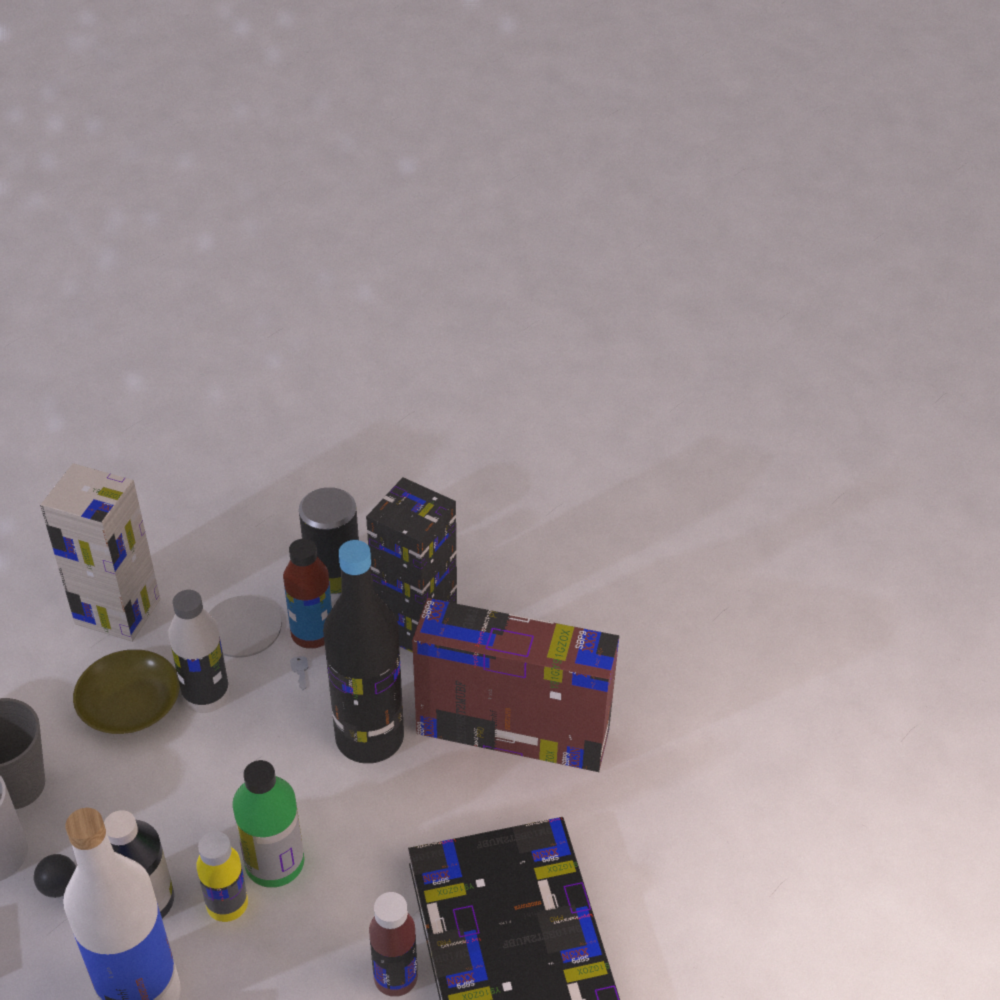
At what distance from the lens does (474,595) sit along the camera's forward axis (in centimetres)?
184.2

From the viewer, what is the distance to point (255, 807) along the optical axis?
148.2cm

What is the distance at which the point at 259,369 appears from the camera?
83.40 inches

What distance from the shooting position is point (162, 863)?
150.1cm

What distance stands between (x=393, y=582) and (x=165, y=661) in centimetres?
27.6

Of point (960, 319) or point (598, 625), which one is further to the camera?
point (960, 319)

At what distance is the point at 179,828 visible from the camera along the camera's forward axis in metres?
1.61

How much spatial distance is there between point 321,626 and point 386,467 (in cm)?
30.0

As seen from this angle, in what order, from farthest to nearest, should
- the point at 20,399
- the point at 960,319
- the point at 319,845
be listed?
the point at 960,319
the point at 20,399
the point at 319,845

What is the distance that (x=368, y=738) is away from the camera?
1.64 meters

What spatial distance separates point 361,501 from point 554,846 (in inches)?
22.18

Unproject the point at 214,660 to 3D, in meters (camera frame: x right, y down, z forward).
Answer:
(-0.308, 0.173, 1.667)

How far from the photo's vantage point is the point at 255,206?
2381 millimetres

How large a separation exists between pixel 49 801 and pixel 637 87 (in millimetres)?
1595

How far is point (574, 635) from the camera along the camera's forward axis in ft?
5.21

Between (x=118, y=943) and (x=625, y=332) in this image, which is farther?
(x=625, y=332)

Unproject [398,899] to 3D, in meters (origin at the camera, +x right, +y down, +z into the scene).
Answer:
(-0.093, 0.365, 1.413)
